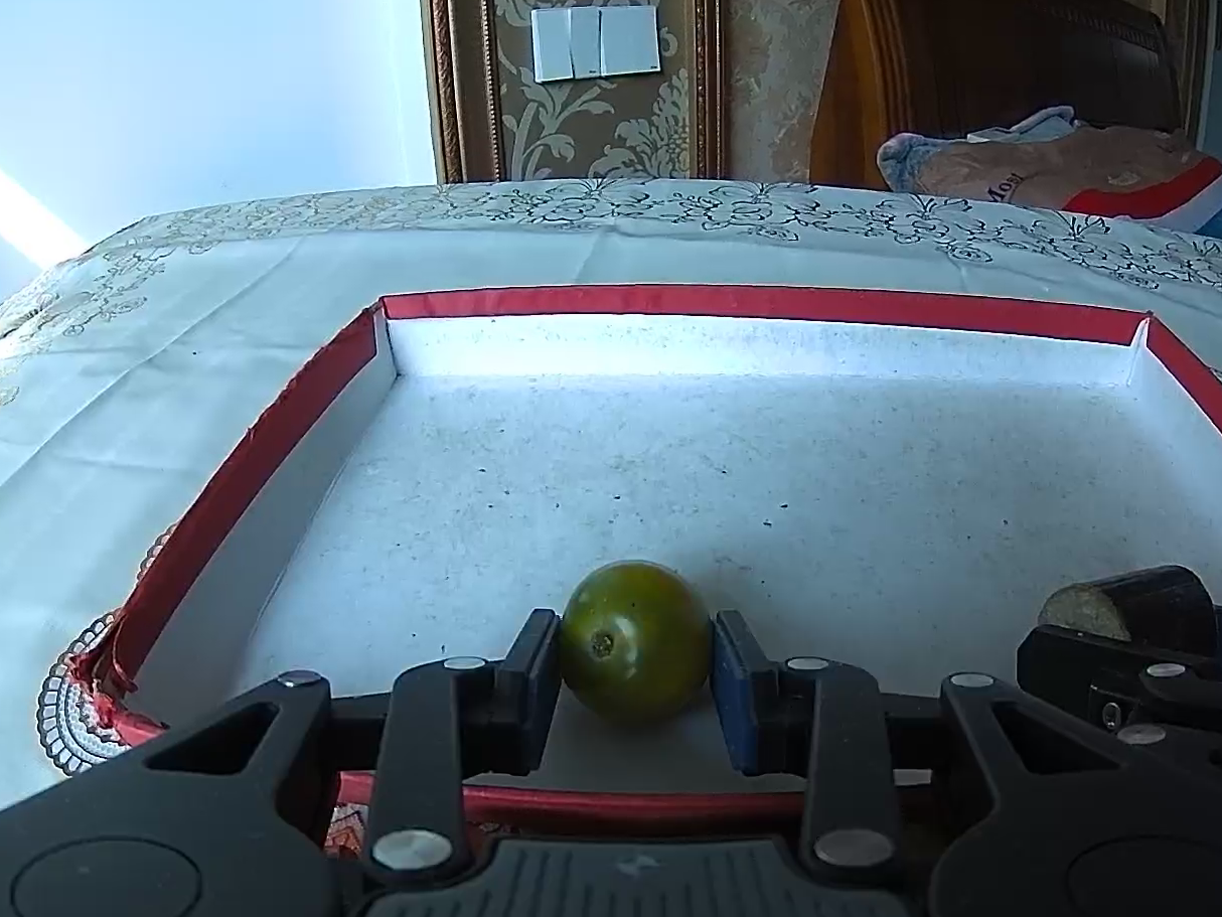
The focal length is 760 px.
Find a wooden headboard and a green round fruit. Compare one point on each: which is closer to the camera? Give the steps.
Wooden headboard: pixel (958, 34), depth ≈ 109.4 cm
Green round fruit: pixel (634, 633), depth ≈ 13.9 cm
Compare the depths: 13.9 < 109.4
Closer: green round fruit
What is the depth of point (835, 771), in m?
0.07
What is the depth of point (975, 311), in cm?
27.0
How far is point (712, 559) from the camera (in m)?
0.21
